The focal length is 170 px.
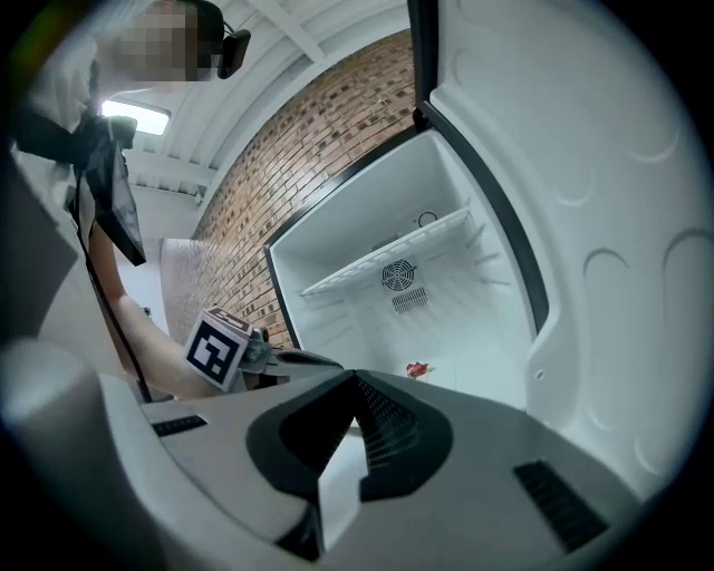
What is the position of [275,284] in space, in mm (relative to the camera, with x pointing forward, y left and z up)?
(344, 172, 0)

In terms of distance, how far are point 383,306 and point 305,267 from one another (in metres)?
0.224

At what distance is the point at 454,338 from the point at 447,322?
4.2 centimetres

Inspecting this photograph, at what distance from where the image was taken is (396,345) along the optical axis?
0.433 meters

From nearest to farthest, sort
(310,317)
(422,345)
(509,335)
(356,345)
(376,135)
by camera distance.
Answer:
(509,335) < (310,317) < (422,345) < (356,345) < (376,135)

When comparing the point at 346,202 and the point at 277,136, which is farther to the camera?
the point at 277,136

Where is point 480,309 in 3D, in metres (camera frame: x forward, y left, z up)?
(0.322, -0.278, -0.054)

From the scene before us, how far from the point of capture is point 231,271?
1.058 m

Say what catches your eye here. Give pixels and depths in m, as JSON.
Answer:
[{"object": "red scrap", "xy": [417, 369], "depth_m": 0.362}]

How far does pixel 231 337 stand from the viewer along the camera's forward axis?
14.2cm

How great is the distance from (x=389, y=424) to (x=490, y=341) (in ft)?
1.243

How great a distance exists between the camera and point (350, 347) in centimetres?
42.7

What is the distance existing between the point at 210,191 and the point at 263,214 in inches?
42.41

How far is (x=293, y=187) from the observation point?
2.420 feet

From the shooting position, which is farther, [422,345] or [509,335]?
[422,345]

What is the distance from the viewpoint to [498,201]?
128 millimetres

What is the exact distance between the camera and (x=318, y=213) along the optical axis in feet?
0.938

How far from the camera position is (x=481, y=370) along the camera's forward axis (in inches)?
11.22
